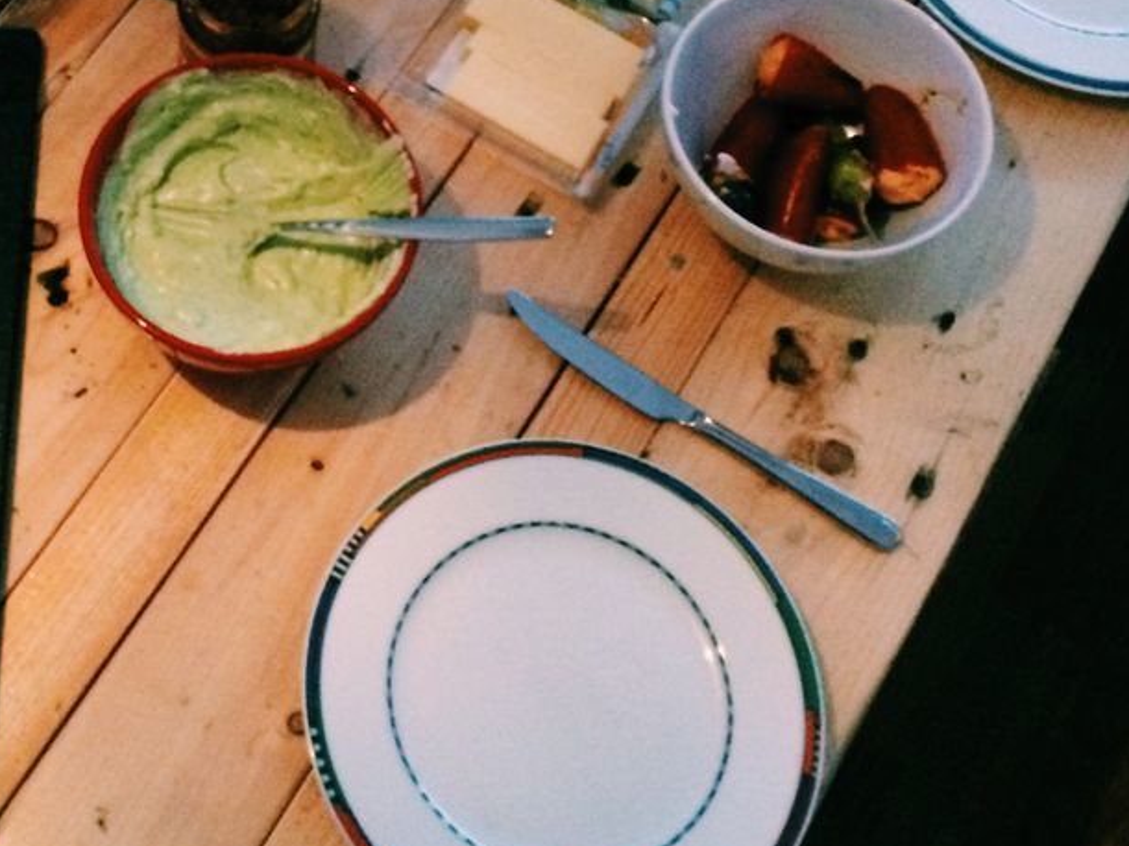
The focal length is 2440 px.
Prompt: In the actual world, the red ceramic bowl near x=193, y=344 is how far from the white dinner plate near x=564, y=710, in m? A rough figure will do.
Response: 0.24 metres

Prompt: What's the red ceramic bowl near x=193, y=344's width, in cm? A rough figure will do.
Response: 16 centimetres

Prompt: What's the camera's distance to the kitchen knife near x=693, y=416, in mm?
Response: 1194 millimetres

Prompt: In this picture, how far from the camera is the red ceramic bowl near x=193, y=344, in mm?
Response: 1147 millimetres

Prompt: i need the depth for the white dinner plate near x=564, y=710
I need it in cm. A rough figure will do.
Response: 112 centimetres

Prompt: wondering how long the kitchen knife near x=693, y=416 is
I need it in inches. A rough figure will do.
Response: 9 inches

